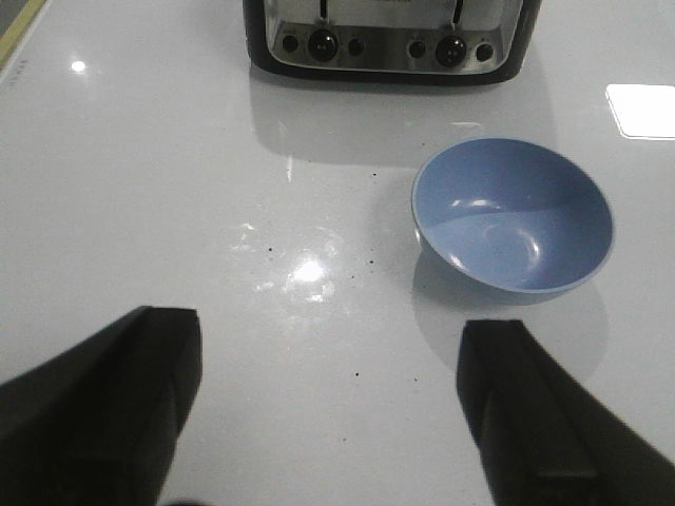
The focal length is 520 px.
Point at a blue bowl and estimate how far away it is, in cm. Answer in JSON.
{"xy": [509, 215], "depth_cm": 40.7}
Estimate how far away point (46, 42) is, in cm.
54.0
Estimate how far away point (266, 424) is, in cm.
31.7
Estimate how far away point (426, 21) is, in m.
0.448
